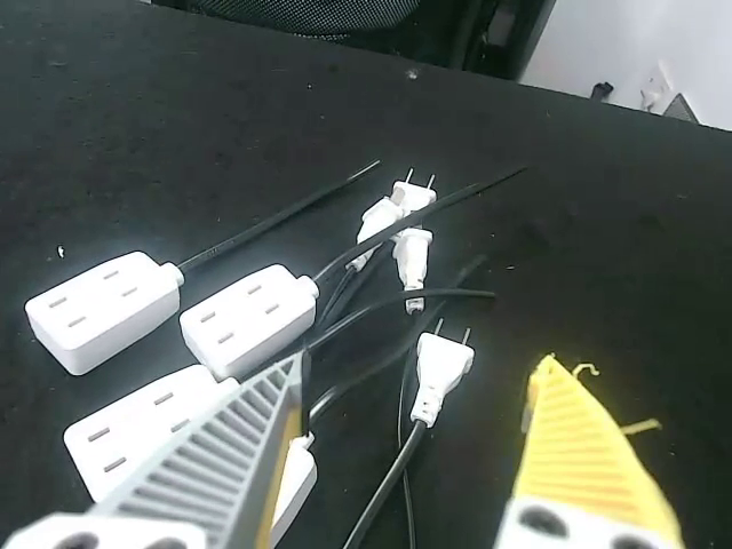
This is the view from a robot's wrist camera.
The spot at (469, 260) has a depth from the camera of 275 mm.
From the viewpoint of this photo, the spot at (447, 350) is 224 mm away.
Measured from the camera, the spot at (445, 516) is 192 mm away.
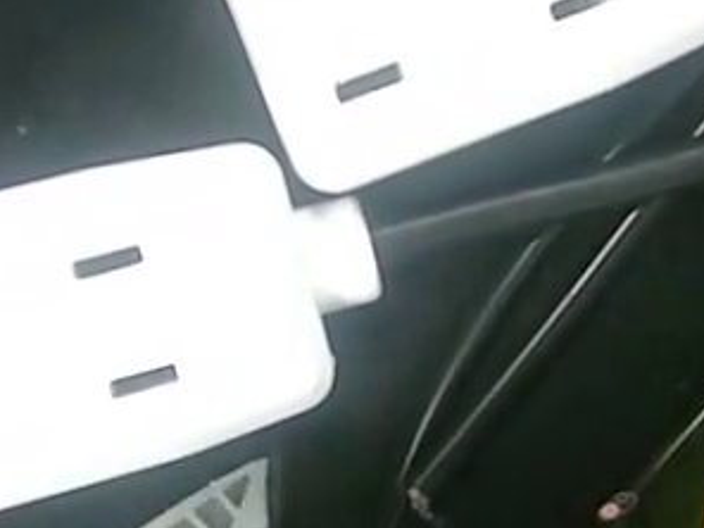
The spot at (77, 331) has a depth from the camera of 106 mm.
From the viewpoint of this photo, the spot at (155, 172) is 106 mm away.
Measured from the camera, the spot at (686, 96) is 123 mm away.
